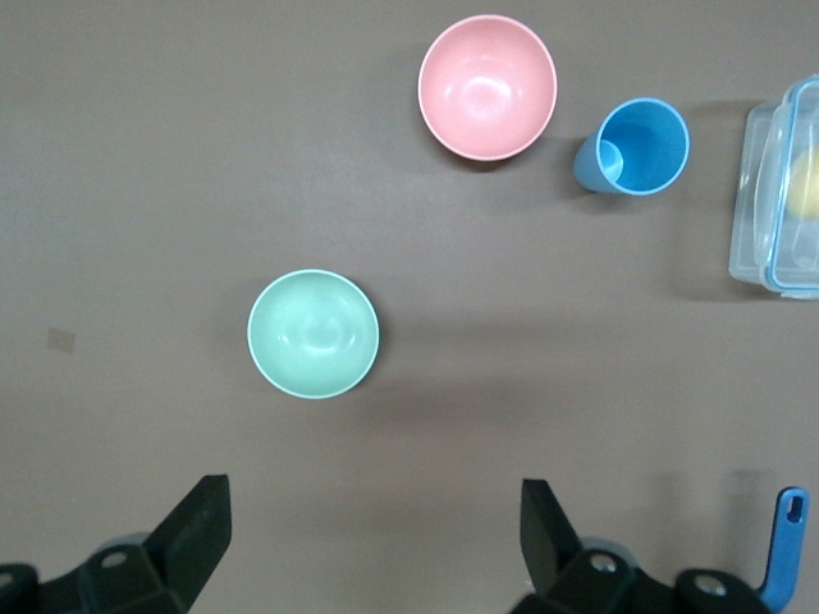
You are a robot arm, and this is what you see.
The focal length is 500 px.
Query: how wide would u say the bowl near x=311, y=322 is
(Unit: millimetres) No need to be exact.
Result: 137
